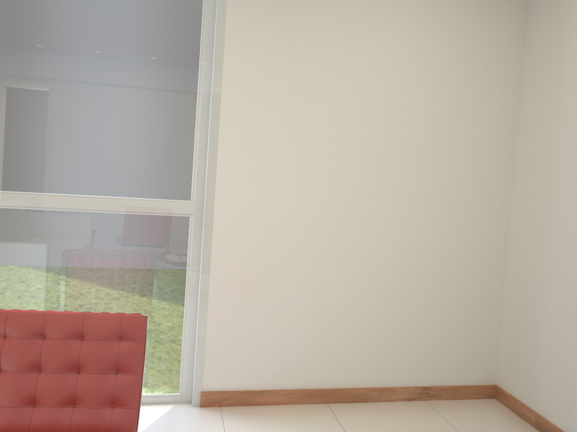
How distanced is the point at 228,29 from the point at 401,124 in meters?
1.26

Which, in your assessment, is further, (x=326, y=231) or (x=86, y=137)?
(x=326, y=231)

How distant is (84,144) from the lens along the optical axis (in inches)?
121

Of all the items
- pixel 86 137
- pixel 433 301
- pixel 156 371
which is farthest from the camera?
pixel 433 301

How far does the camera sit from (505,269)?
368 cm

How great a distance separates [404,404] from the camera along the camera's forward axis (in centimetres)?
355

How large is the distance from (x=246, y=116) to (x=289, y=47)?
509 millimetres

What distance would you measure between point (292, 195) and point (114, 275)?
120 cm

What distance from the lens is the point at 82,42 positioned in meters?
3.01

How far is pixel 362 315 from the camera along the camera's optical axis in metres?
3.48

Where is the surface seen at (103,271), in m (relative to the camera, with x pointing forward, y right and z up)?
(3.17, -1.12, -0.34)

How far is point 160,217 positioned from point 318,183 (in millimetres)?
1013

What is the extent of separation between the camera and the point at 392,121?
3.40m

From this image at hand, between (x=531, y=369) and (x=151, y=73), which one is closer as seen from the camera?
(x=151, y=73)

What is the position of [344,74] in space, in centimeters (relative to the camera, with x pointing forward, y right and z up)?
(330, 36, 90)

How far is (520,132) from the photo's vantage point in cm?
357

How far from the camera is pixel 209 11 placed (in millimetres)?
3131

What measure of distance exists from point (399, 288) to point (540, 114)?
4.82 feet

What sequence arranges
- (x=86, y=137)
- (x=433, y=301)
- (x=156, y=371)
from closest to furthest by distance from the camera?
(x=86, y=137) < (x=156, y=371) < (x=433, y=301)

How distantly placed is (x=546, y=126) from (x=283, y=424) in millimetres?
2477

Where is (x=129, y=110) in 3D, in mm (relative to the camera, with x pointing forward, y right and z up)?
(3105, -957, 638)

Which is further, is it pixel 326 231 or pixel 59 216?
pixel 326 231

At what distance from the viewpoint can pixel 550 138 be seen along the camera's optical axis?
10.7ft
